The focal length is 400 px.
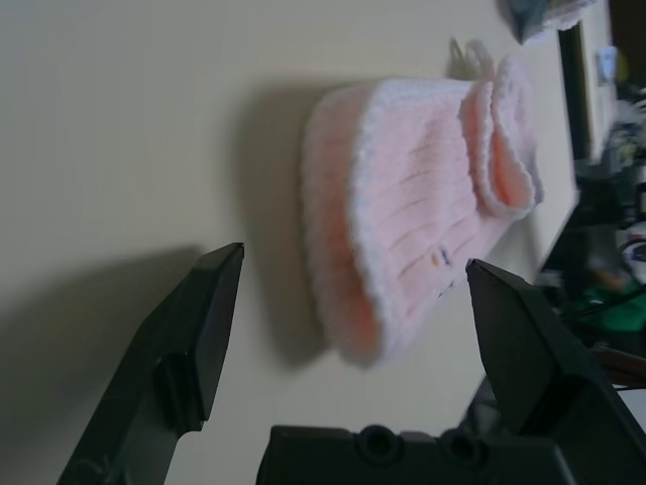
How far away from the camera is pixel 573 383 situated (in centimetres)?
7.5

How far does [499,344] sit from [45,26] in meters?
0.127

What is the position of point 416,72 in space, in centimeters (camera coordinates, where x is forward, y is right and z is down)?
(21.4, 5.0, -9.3)

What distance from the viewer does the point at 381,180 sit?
0.162 m

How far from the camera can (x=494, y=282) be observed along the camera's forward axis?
10.5 centimetres

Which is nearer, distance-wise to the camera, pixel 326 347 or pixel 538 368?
pixel 538 368

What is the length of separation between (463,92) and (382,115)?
110mm

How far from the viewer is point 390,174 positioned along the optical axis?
16.9 cm

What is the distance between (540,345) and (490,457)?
33 mm

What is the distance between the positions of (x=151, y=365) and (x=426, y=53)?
0.217 metres

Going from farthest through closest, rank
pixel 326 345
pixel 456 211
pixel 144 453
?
pixel 456 211
pixel 326 345
pixel 144 453

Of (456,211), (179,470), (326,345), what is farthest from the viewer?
(456,211)

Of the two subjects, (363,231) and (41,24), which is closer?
(41,24)

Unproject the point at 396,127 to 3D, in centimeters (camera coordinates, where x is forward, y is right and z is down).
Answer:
(16.3, 3.0, -4.8)

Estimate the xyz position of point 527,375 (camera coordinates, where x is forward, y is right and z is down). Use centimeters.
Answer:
(8.7, 4.5, 2.8)

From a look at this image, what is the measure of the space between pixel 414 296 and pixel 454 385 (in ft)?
0.395

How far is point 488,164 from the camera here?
0.811 ft

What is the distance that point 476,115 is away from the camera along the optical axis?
239mm

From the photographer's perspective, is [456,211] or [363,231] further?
[456,211]

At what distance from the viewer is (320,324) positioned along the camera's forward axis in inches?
5.91

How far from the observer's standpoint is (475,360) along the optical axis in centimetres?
27.8

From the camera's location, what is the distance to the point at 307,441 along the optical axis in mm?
59
